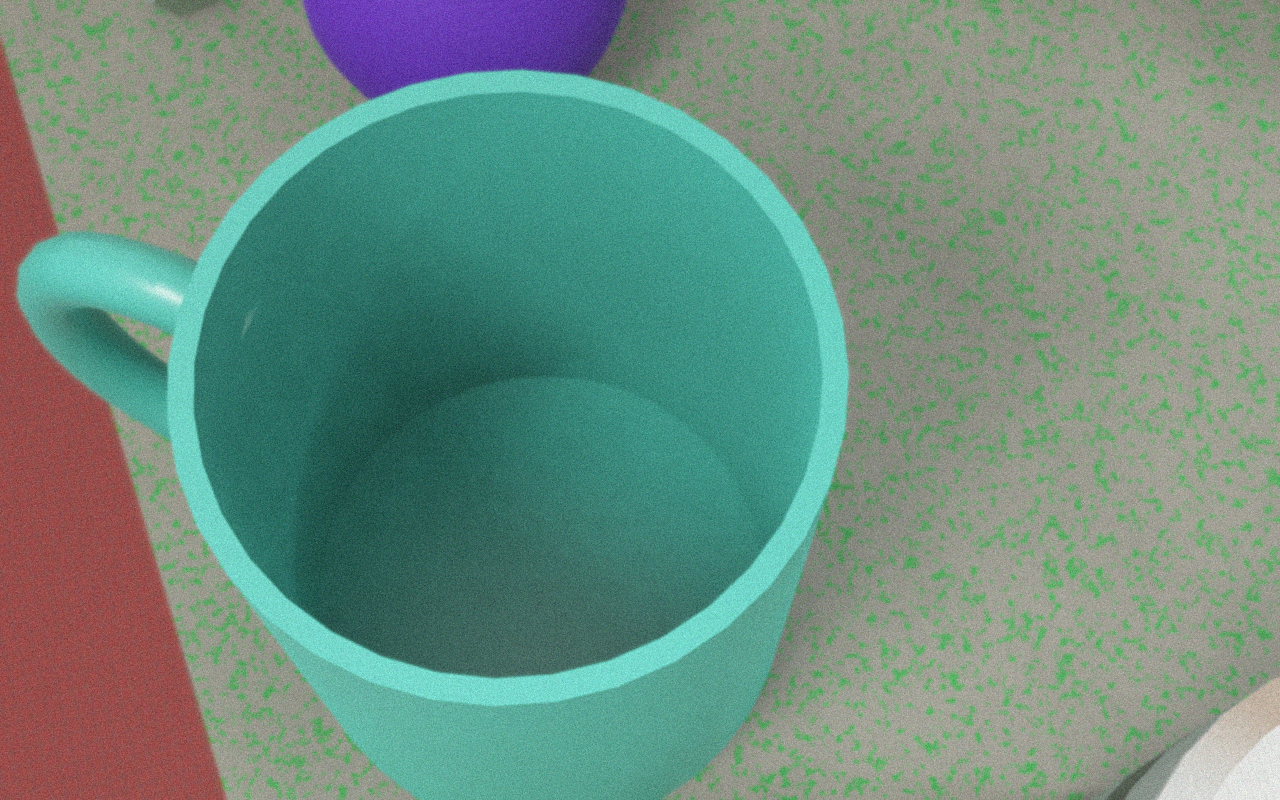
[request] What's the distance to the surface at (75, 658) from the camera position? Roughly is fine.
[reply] 1.11 meters
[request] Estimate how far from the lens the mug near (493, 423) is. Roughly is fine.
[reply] 0.32 meters
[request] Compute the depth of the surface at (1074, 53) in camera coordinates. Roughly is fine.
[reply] 0.35 meters
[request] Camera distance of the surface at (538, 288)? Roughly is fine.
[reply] 0.29 meters
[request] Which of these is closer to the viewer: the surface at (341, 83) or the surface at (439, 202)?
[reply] the surface at (439, 202)
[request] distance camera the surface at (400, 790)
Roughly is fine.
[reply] 0.30 meters
